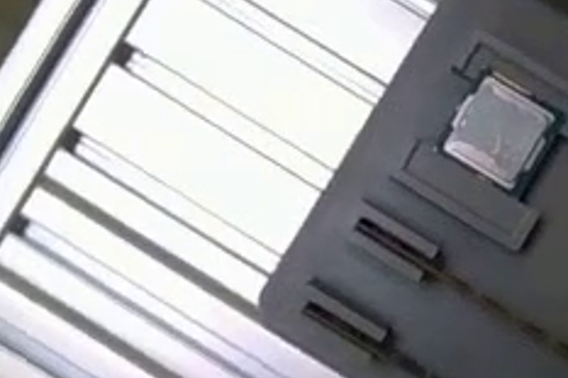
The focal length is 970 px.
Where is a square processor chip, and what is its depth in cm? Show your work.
Position in the image: (500, 128)
Endpoints: (461, 108), (541, 155)
Apparent size = √((541 - 461)² + (155 - 108)²) = 93 px
Real size ≈ 3.4 cm
Depth = focal length · real size / apparent size = 970 · 3.4 / 93 = 35.5 cm
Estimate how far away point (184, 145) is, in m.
0.38
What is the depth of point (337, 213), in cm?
36.9
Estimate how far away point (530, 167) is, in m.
0.36
